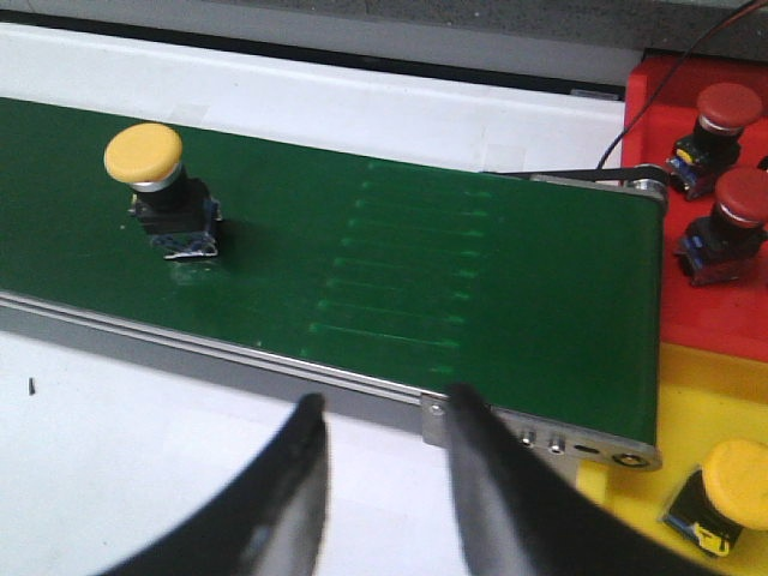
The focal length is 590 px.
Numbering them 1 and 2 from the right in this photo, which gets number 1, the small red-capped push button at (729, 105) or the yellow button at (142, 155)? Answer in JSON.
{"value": "the small red-capped push button"}
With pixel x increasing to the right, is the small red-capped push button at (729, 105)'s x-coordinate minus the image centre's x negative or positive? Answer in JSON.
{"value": "positive"}
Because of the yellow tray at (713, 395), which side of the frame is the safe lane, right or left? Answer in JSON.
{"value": "left"}
